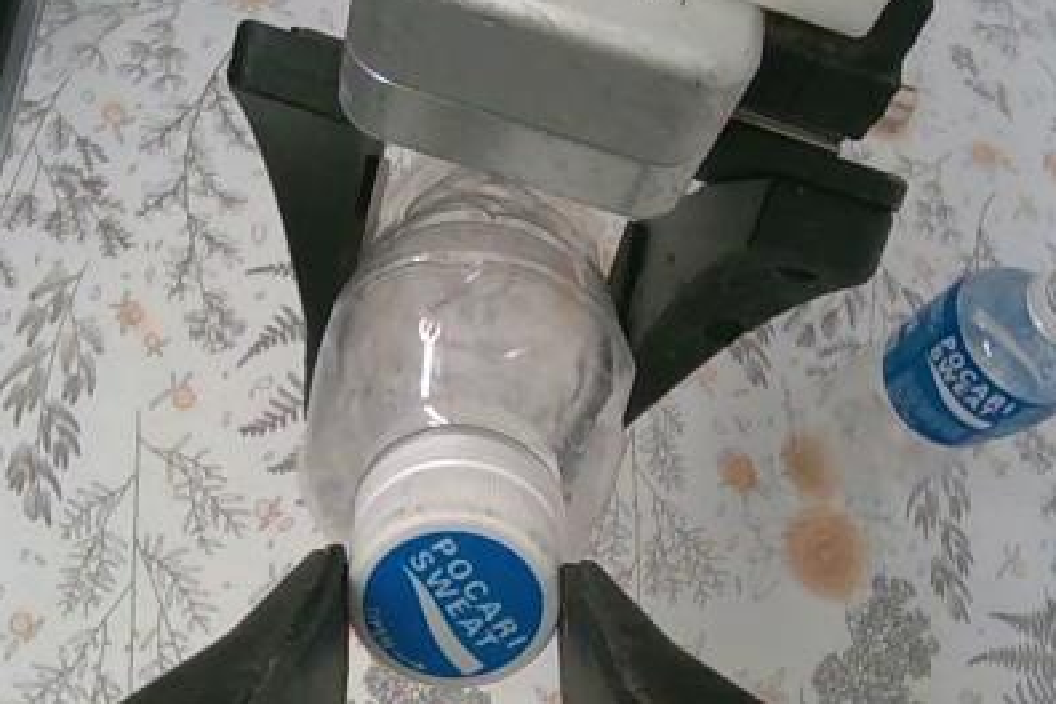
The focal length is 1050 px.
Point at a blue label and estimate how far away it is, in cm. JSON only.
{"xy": [977, 358], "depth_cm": 38.4}
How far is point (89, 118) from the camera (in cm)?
45.7
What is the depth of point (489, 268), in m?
0.173
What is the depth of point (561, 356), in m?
0.173
